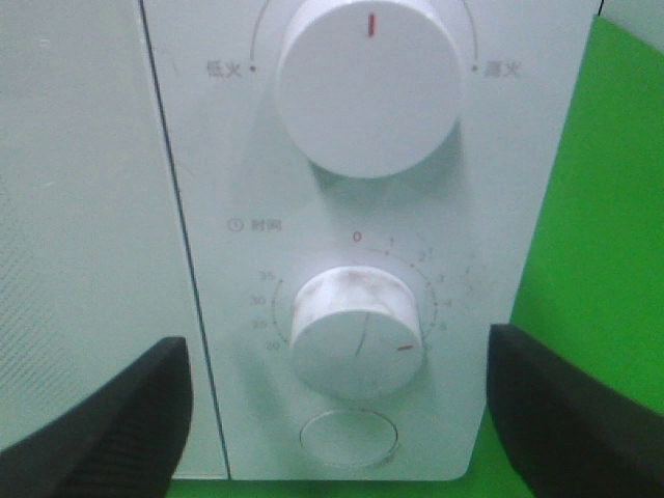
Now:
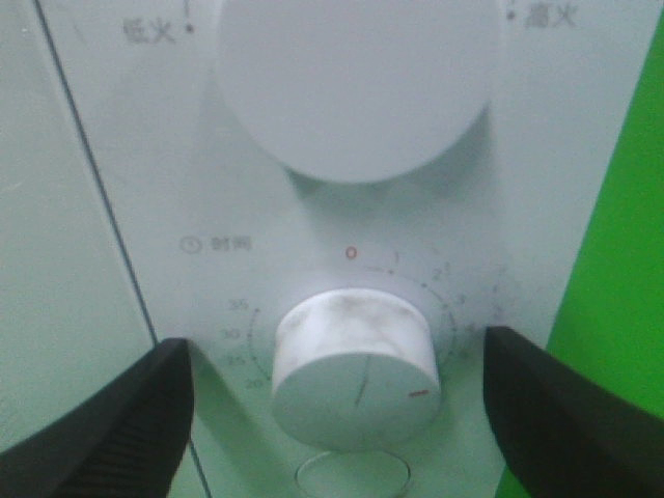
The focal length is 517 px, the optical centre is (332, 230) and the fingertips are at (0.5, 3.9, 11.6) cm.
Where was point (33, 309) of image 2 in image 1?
[108, 276]
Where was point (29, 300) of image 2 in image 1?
[106, 268]
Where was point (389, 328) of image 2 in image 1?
[384, 295]
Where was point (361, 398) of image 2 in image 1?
[360, 350]
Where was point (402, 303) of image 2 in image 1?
[394, 279]
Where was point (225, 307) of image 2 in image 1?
[256, 277]
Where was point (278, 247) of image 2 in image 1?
[301, 229]
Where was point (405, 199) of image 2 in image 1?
[399, 196]
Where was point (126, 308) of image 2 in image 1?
[179, 276]
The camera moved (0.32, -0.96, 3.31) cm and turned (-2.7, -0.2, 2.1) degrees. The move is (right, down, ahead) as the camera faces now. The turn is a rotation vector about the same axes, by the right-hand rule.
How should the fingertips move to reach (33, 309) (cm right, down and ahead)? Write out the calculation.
Match in image 1: (108, 276)
Lens distortion: small
Corrected for the turn = (108, 276) rotated by (2.7, 0.2, -2.1) degrees = (112, 260)
Parallax in x = 112 − 33 = 79 px
Pixels from centre = 112 − 332 = -220 px
Depth = (focal length × move right − pixels from centre × move ahead) ÷ parallax = (517 × 0.32 − (-220) × 3.31) ÷ 79 = (165.44 − (-728.2)) ÷ 79 = 893.64 ÷ 79 = 11.3 cm
Right of the camera = (x − centre x) × depth ÷ focal length = (33 − 332) × 11.3 ÷ 517 = -6.5 cm
Down from the camera = (y − centre y) × depth ÷ focal length = (309 − 230) × 11.3 ÷ 517 = 1.7 cm
Offset = (right, down, depth) − fingertips = (-6.5, 1.7, 11.3) − (0.5, 3.9, 11.6) = (-7.0, -2.2, -0.3) cm
Is that point where the fingertips would close? no
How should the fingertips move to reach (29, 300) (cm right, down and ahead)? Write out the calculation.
Match in image 1: (106, 268)
Lens distortion: small
Corrected for the turn = (106, 268) rotated by (2.7, 0.2, -2.1) degrees = (110, 252)
Parallax in x = 110 − 29 = 81 px
Pixels from centre = 110 − 332 = -222 px
Depth = (focal length × move right − pixels from centre × move ahead) ÷ parallax = (517 × 0.32 − (-222) × 3.31) ÷ 81 = (165.44 − (-734.82)) ÷ 81 = 900.26 ÷ 81 = 11.1 cm
Right of the camera = (x − centre x) × depth ÷ focal length = (29 − 332) × 11.1 ÷ 517 = -6.5 cm
Down from the camera = (y − centre y) × depth ÷ focal length = (300 − 230) × 11.1 ÷ 517 = 1.5 cm
Offset = (right, down, depth) − fingertips = (-6.5, 1.5, 11.1) − (0.5, 3.9, 11.6) = (-7.0, -2.4, -0.5) cm
Is that point where the fingertips would close? no
